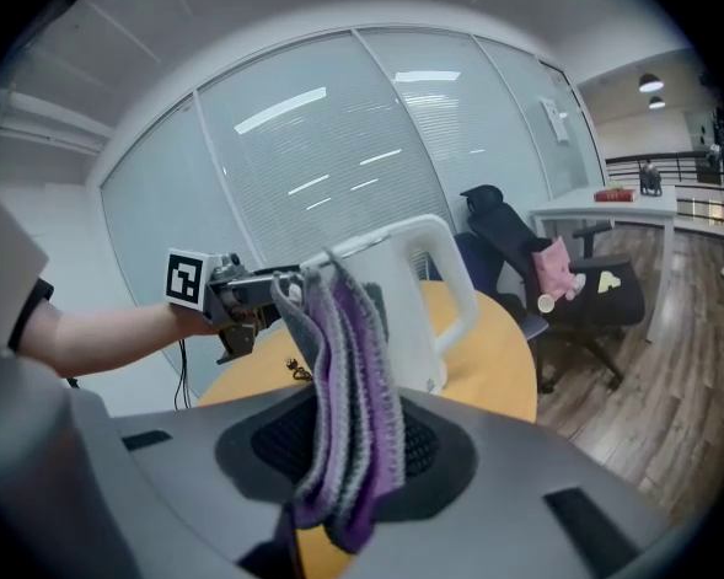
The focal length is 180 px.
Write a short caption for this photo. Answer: Gripper holding a purple and grey cloth in an office
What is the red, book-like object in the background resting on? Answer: a white desk
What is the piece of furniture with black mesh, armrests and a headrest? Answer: an office chair
For this image, determine the depth of the kettle at x=408, y=315. A rough figure will do. Write numbers in words. Answer: Twenty-one centimetres.
